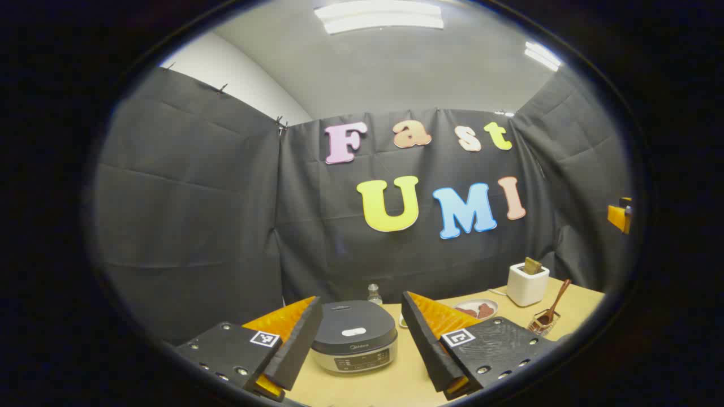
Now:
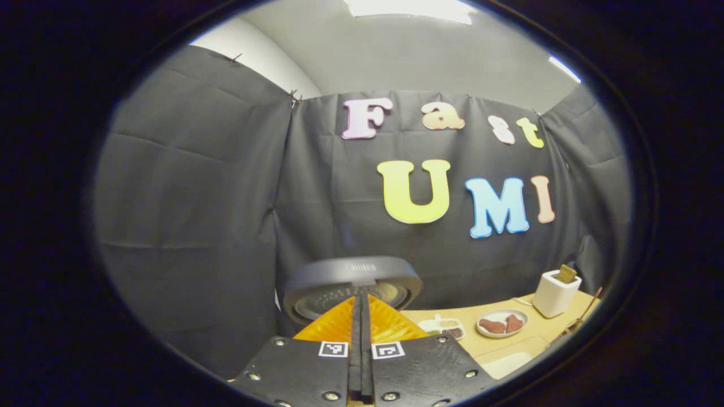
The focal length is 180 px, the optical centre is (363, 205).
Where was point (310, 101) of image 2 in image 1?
[295, 128]
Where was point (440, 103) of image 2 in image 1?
[410, 121]
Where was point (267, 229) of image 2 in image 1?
[271, 244]
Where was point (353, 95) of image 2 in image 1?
[333, 121]
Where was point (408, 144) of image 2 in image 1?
[382, 164]
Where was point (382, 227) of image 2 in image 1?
[365, 236]
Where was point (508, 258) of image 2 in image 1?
[481, 254]
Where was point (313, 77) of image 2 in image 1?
[298, 98]
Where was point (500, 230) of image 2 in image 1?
[468, 231]
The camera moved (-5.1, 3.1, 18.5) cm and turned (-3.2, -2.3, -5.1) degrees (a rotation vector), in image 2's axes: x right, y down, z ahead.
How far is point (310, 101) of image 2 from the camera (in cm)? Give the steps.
Same point in image 1: (295, 128)
Lens distortion: too large to triangulate
Depth by eye ≈ 105.2 cm
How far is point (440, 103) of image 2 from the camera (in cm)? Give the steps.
Same point in image 1: (410, 121)
Lens distortion: too large to triangulate
Depth by eye ≈ 91.1 cm
